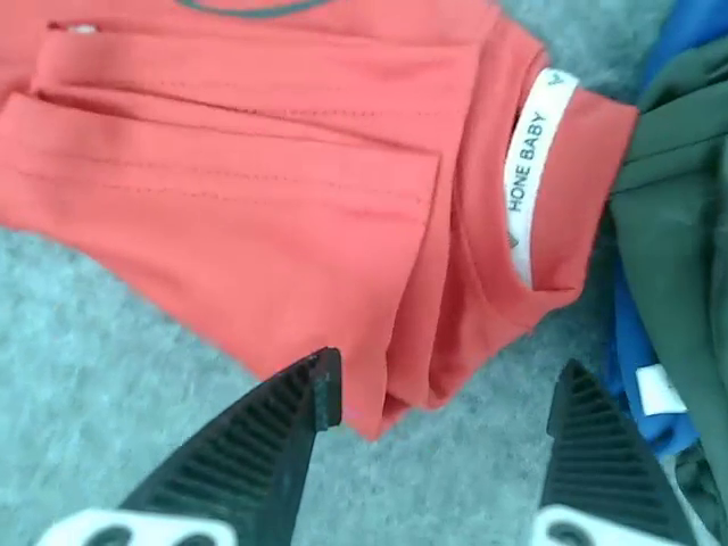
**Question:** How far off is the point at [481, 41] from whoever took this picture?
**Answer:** The point at [481, 41] sits about 15.1 centimeters away.

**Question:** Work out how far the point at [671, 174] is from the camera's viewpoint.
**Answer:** Looks like 13.0 centimeters.

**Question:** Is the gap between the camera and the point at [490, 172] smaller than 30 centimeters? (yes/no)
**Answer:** Yes.

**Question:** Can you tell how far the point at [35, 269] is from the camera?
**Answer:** I'd say 15.4 centimeters.

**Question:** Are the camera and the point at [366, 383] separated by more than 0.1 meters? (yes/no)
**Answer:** Yes.

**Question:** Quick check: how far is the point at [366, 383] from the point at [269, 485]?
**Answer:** The distance is about 7.7 centimeters.

